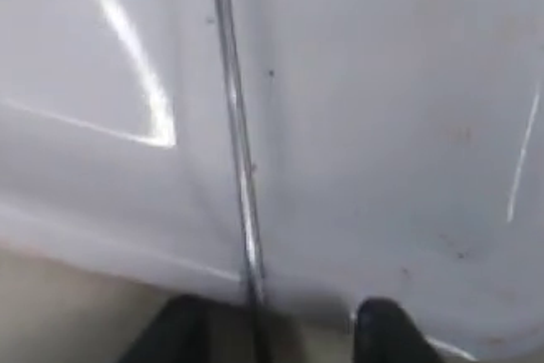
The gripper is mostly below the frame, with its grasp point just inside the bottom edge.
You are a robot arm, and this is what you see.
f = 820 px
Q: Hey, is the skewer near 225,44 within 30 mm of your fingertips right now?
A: No.
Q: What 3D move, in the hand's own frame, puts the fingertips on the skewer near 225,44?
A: Left 10 mm, up 40 mm and forward 25 mm.
